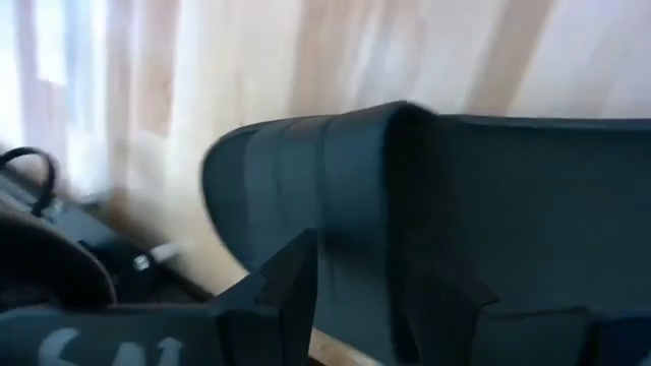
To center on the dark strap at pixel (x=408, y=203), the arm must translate right.
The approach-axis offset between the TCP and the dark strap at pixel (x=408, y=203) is 4 centimetres.
